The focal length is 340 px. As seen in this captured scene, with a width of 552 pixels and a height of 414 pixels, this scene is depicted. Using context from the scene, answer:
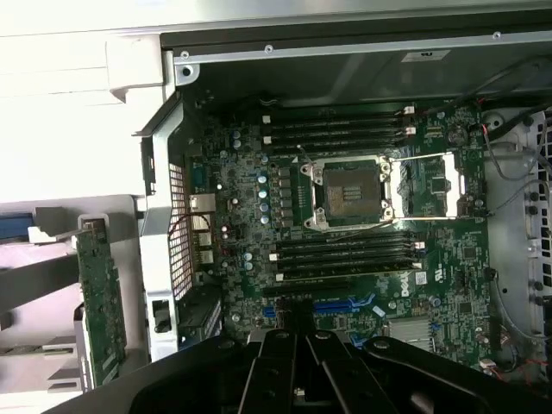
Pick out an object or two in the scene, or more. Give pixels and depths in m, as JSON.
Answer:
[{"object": "gpu", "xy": [101, 304], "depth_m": 0.312}, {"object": "open processor socket", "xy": [349, 191], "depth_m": 0.351}]

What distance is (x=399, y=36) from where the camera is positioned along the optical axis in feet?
0.665

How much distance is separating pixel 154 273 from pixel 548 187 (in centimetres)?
39.1

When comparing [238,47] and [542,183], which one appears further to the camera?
[542,183]

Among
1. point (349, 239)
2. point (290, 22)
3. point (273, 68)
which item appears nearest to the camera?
point (290, 22)

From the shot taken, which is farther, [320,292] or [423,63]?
[320,292]

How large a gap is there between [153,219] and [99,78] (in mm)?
245

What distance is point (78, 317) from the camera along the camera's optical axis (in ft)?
0.964

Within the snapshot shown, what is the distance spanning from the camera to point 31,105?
36.7 centimetres

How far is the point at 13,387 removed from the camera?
365 millimetres

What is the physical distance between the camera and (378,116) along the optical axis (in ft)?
1.144

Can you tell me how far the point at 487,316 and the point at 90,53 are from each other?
51.4cm

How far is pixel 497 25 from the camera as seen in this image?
20.3cm

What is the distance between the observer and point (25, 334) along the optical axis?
0.362 metres

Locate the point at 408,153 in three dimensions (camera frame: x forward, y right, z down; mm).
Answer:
(351, 138, -60)

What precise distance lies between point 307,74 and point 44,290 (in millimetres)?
294

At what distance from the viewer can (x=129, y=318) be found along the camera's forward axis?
1.205 ft

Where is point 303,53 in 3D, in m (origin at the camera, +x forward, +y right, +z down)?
(0.202, 0.017, -0.094)
